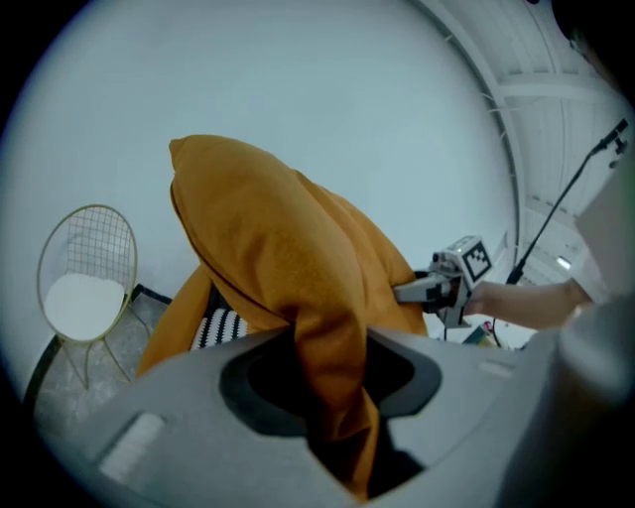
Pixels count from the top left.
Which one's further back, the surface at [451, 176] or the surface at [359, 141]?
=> surface at [451, 176]
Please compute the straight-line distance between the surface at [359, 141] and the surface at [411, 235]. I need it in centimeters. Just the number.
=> 69.2
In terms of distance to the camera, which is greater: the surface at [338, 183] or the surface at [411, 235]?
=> surface at [411, 235]
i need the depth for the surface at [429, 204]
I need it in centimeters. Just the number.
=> 85.4
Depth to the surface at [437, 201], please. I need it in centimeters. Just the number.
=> 85.5
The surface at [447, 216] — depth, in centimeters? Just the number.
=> 95.3
